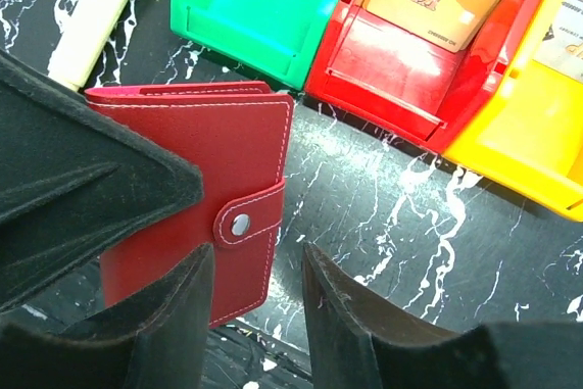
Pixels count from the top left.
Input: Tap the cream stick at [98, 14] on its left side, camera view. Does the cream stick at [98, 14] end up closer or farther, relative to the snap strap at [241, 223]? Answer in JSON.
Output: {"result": "closer"}
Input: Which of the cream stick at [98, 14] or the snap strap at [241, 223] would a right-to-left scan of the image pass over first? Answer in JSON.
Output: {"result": "the snap strap"}
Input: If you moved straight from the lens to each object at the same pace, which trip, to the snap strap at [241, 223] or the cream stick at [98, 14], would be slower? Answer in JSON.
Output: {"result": "the cream stick"}
